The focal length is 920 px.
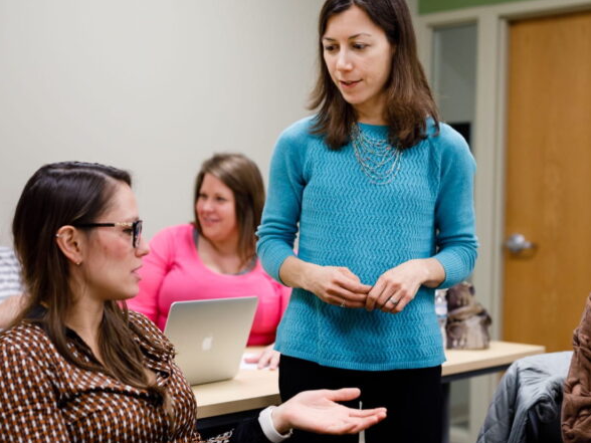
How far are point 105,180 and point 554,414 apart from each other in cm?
123

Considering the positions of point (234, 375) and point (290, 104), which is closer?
point (234, 375)

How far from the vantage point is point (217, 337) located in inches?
89.5

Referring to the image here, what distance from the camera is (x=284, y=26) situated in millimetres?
4335

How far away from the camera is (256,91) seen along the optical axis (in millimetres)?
4220

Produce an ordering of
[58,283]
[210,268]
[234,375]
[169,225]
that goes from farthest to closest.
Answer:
[169,225] > [210,268] > [234,375] > [58,283]

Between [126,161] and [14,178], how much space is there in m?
0.50

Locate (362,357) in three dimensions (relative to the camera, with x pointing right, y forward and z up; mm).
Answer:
(138, 1902, -280)

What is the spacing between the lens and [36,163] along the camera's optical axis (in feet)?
11.0

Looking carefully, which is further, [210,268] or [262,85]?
[262,85]

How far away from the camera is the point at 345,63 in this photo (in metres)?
1.93

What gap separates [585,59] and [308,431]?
128 inches

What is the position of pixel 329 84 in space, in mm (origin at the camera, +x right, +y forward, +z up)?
(75, 2054, 305)

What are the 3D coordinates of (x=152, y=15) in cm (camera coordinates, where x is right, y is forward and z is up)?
(-59, 373, 84)

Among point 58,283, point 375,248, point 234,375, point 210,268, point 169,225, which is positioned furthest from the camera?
point 169,225

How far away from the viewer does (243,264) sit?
3226mm

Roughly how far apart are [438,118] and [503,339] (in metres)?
2.96

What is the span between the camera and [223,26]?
159 inches

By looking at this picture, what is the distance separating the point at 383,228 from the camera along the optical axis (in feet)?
6.37

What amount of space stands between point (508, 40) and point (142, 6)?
1990 mm

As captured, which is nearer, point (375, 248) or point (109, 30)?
point (375, 248)

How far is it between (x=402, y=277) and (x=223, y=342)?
64 cm

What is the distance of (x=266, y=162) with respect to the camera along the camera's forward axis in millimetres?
4318
